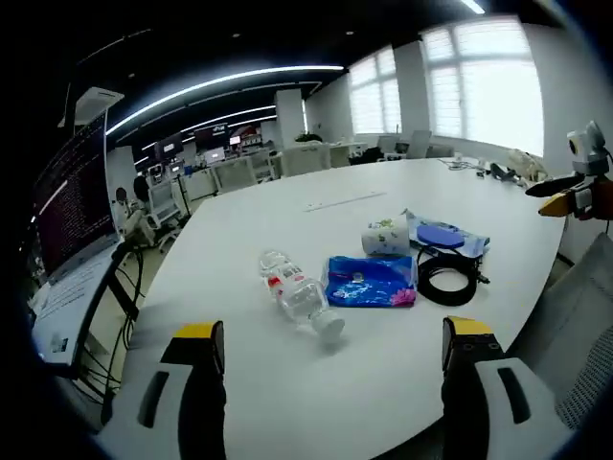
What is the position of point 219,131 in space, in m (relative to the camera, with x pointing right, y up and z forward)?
(-1.775, 1.724, 2.678)

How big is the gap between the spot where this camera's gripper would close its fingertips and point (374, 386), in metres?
0.119

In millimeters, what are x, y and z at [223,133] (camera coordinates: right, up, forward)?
(-1723, 1703, 2734)

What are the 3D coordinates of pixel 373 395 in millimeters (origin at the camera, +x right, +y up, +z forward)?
(45, -158, 153)

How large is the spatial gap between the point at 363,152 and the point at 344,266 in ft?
8.936

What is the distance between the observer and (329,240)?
435 millimetres

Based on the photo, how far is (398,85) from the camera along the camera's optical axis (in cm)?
253.7

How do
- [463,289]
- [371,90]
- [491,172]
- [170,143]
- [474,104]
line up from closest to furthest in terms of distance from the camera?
1. [463,289]
2. [491,172]
3. [474,104]
4. [170,143]
5. [371,90]

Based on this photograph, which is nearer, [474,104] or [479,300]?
[479,300]

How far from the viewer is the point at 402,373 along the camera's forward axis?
0.553ft

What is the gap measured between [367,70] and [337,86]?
1.369 meters

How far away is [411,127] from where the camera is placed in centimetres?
273.5

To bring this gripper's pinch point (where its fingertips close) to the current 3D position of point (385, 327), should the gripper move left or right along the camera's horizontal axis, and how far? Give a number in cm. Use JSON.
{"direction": "right", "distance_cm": 7.5}

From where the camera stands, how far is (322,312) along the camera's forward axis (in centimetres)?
21.4

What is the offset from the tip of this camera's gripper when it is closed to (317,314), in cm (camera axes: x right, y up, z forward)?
(-0.9, -3.7, 9.2)

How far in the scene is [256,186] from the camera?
103.5cm

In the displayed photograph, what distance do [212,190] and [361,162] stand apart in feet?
12.836

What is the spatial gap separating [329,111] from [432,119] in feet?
11.644

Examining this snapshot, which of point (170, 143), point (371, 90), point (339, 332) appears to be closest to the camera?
point (339, 332)

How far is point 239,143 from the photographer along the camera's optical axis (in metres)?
5.509

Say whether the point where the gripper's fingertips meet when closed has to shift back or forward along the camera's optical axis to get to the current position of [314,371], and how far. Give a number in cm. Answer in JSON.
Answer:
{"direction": "forward", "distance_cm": 6.2}

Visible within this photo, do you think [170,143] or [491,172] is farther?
[170,143]

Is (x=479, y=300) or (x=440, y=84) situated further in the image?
(x=440, y=84)

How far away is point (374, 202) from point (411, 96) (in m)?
3.021

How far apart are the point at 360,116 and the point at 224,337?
15.490ft

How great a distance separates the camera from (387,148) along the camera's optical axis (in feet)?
9.233

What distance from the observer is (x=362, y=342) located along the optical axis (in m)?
0.213
